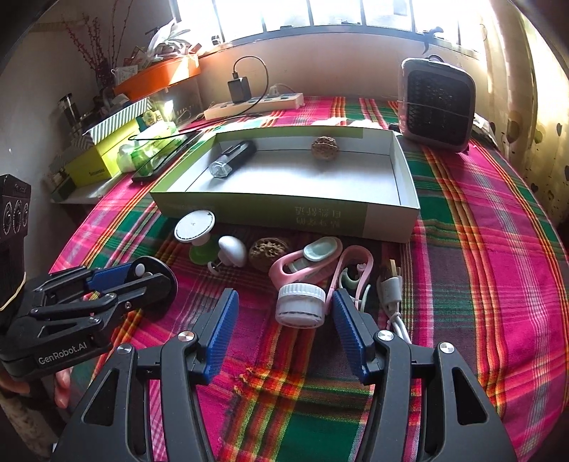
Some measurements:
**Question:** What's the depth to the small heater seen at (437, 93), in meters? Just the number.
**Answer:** 0.186

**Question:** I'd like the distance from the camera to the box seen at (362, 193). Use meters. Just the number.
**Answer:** 0.195

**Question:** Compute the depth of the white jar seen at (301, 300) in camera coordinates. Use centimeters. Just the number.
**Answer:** 11.0

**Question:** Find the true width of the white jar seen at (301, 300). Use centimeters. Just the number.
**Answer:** 2.6

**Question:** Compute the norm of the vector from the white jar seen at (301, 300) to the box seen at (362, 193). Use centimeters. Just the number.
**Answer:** 13.1

